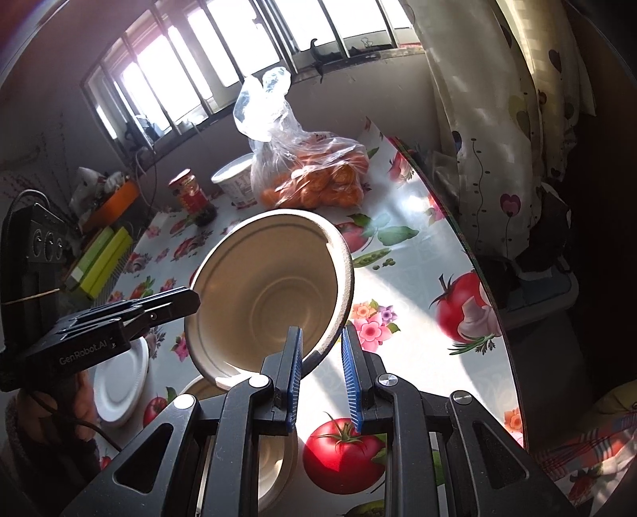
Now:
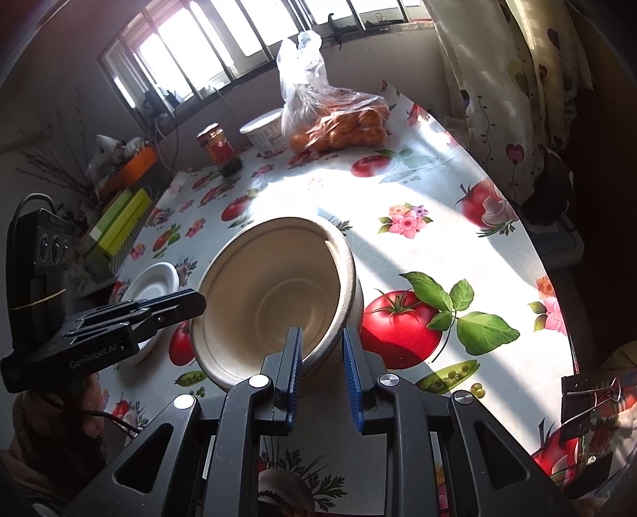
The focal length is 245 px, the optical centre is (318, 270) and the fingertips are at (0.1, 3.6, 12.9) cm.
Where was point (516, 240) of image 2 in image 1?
[493, 361]
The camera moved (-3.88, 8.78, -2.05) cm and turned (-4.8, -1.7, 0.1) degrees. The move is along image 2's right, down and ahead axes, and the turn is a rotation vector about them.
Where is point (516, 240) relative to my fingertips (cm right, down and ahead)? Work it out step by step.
Match in image 1: (493, 361)
Lens distortion: too large to triangulate
Estimated depth ≈ 17.0 cm
Right of the camera ≈ 18.3 cm
Down from the camera ≈ -2.8 cm
Offset = (right, down, depth) - fingertips = (18.3, -2.8, 17.0) - (0.1, 3.6, 12.9) = (18.2, -6.4, 4.1) cm
Is that point where the fingertips would close? no
